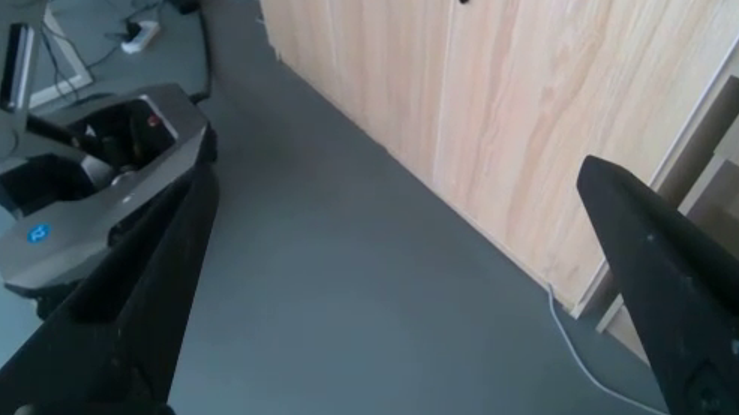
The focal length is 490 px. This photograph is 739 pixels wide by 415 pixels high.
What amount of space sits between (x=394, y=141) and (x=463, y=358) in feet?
1.656

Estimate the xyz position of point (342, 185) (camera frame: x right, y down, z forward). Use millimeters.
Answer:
(-61, -56, 1199)

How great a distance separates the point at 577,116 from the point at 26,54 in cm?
88.7

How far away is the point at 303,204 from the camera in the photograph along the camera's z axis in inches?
46.33

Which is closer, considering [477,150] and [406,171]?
[477,150]

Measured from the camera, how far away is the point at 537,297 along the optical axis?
102.8 centimetres

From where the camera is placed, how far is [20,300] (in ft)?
3.529

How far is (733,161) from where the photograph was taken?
612 millimetres

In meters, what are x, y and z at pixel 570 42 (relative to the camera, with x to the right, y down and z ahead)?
(0.275, -0.226, 0.678)

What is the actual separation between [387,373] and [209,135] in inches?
24.28

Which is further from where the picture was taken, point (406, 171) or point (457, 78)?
point (406, 171)

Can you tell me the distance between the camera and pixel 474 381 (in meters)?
0.944

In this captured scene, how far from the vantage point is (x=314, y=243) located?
1118 millimetres

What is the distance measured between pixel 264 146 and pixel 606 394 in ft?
3.087

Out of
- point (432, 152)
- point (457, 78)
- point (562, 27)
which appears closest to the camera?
point (562, 27)

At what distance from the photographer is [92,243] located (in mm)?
941

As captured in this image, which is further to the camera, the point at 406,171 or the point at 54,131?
the point at 406,171

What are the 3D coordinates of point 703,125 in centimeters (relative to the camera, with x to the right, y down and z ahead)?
(40.7, -10.1, 61.2)

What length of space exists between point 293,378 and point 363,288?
22.8 centimetres

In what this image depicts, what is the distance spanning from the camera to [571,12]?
25.71 inches

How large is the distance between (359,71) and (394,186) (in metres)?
0.281

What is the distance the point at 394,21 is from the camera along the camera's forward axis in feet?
3.082

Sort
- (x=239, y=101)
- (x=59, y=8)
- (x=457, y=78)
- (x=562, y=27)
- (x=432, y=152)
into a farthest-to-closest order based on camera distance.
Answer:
(x=59, y=8) → (x=239, y=101) → (x=432, y=152) → (x=457, y=78) → (x=562, y=27)
